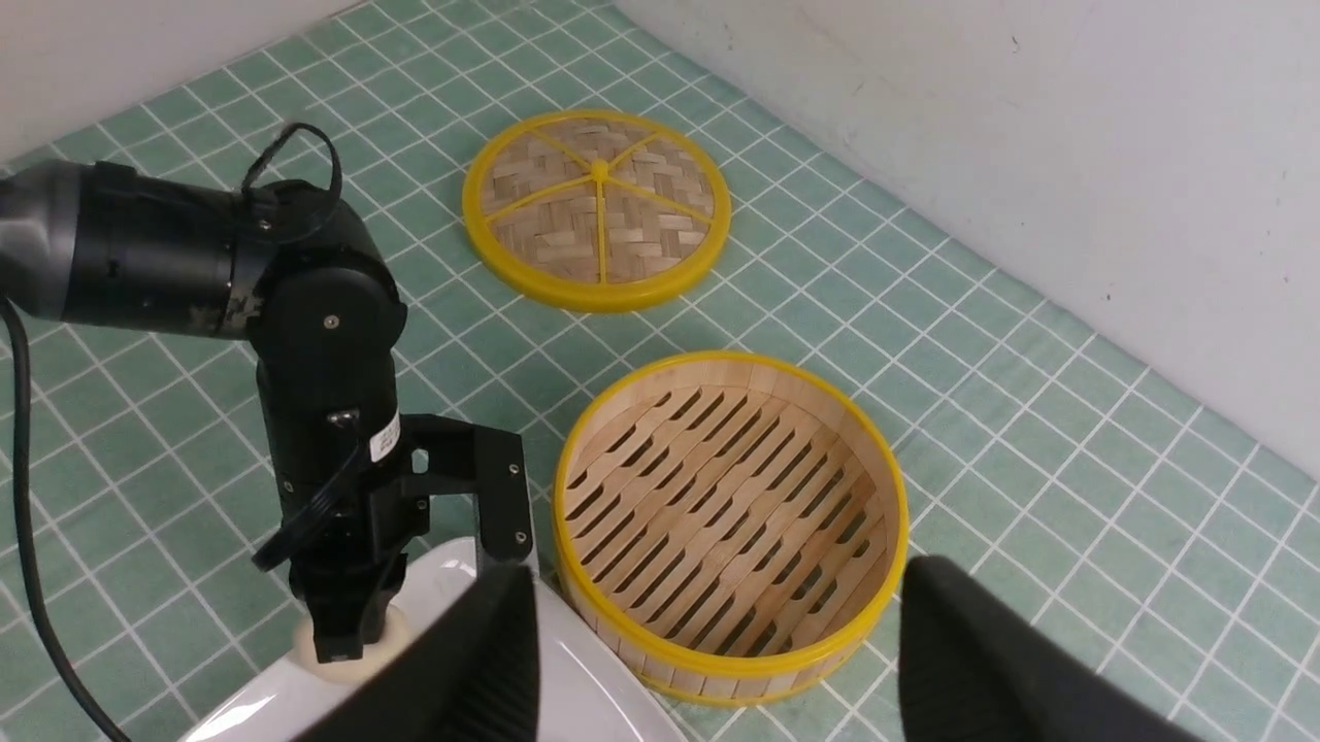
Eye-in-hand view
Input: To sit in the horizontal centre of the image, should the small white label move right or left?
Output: right
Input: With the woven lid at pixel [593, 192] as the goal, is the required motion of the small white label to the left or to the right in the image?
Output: right
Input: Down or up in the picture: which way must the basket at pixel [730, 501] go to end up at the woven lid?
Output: up
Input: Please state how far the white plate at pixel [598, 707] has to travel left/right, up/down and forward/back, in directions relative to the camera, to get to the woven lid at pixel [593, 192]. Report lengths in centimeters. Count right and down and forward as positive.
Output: -2.3, -34.9, +21.2
